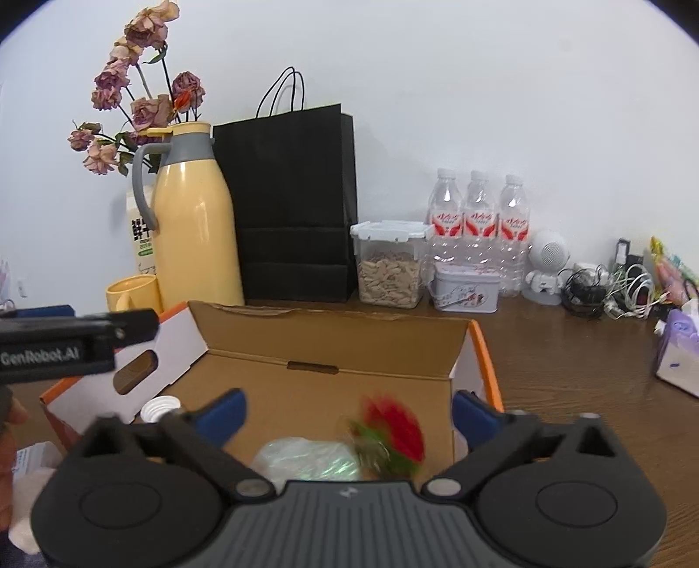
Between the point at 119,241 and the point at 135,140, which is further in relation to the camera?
the point at 119,241

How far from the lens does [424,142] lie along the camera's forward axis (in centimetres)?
53.0

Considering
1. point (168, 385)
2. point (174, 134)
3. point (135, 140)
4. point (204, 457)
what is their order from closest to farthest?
point (204, 457) < point (168, 385) < point (174, 134) < point (135, 140)

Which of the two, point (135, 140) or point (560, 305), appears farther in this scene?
point (560, 305)

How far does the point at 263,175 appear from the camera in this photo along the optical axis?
508mm

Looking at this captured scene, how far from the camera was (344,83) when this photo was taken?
19.96 inches

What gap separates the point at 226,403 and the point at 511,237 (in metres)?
0.548

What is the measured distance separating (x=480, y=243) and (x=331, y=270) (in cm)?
26.7

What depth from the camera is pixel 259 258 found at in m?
0.560

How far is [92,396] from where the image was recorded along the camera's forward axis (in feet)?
0.720

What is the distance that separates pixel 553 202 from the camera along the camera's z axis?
518 millimetres

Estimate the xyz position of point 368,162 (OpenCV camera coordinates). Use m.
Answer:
(0.034, -0.288, 0.565)

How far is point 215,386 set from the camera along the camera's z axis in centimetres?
32.4

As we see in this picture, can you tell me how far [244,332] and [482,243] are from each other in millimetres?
420

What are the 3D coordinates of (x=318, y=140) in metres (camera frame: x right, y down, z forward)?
(-0.051, -0.275, 0.459)

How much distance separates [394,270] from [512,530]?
47.2 centimetres

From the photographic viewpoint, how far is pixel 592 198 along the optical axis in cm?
49.2

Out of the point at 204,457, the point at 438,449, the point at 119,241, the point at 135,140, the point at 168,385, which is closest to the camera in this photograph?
the point at 204,457

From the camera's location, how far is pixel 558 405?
27.3 centimetres

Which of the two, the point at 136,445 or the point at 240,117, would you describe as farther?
the point at 240,117

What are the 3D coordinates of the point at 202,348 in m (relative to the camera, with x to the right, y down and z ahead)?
(-0.184, 0.041, 0.375)

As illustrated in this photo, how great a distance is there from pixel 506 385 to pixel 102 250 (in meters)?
1.056

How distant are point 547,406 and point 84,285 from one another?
4.123 feet
